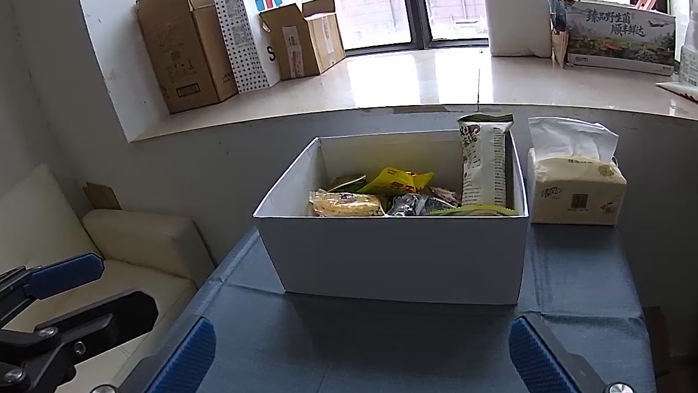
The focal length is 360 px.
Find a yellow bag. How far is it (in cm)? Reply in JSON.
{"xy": [402, 180], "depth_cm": 44.4}
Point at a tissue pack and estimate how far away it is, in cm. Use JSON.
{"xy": [575, 186], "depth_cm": 39.8}
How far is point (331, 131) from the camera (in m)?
0.63
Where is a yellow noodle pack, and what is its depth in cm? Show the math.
Pixel: (346, 204)
Edge pixels: (308, 203), (380, 203)
Size in pixels = 380 - 308 = 72 px
True size ≈ 8.9 cm
Distance from the camera = focal length * true size / size in pixels = 360 * 8.9 / 72 = 44.5 cm
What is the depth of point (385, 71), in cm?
79.3
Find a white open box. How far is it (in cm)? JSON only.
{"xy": [399, 261], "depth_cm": 36.0}
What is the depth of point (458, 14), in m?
0.92
